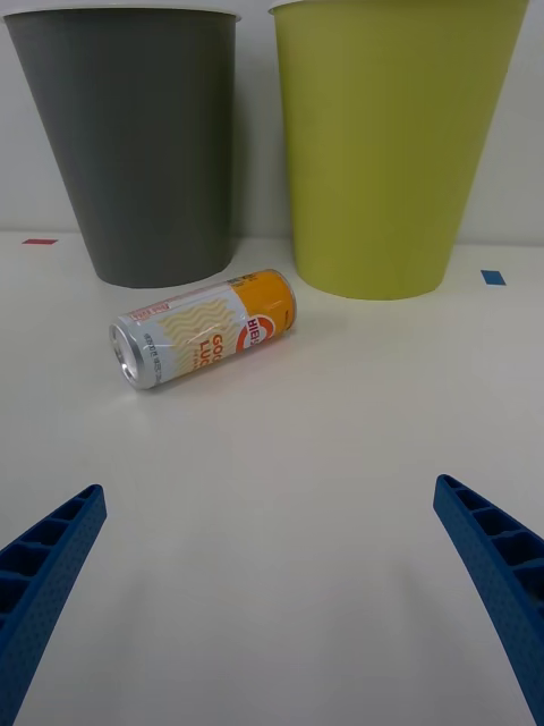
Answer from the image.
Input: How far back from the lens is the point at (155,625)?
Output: 17.7 cm
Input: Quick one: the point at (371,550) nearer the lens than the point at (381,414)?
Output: Yes
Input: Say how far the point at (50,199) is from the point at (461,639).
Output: 66.0 cm
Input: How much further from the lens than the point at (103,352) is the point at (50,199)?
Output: 24.9 cm
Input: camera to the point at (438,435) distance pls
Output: 26.6 cm
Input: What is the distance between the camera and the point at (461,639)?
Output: 17.0 cm
